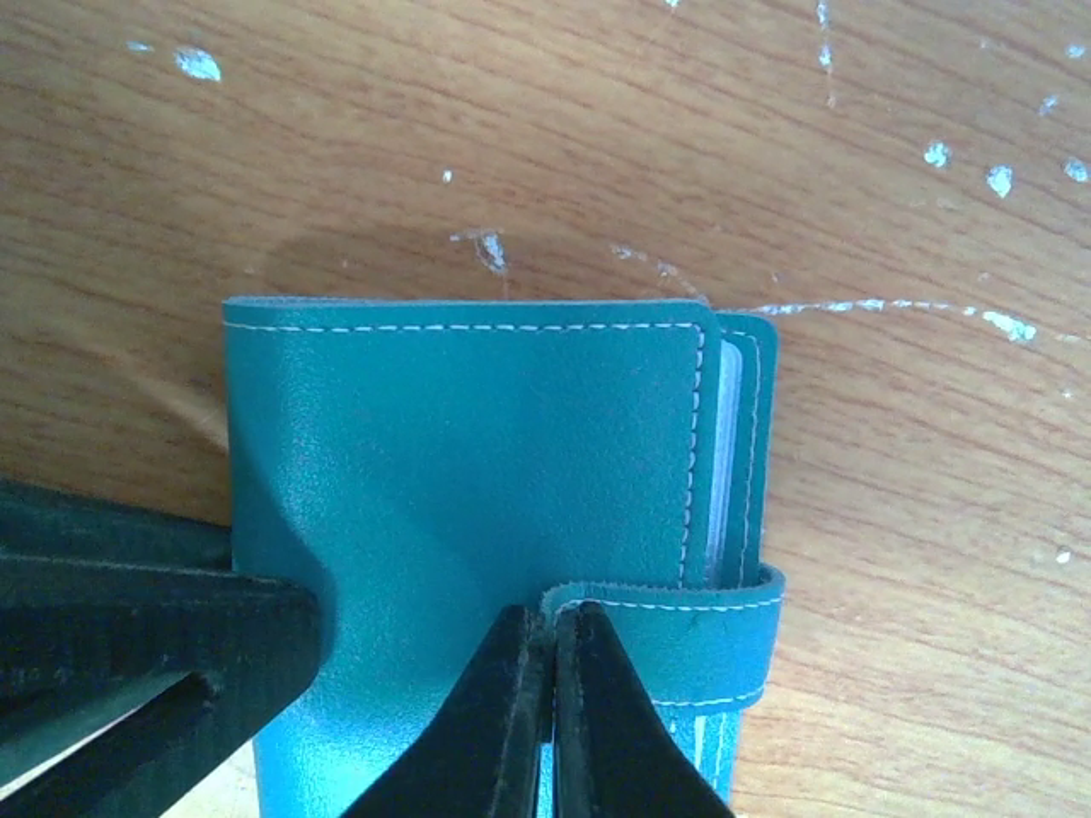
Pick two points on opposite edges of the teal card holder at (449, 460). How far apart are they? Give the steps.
Physical size ≈ 7.9 cm
Opposite edges: (236, 558), (759, 541)
Apparent size = √((759 − 236)² + (558 − 541)²) = 523 px
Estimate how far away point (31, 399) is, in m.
0.100
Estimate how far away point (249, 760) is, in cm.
11.6
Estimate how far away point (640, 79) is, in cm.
10.0
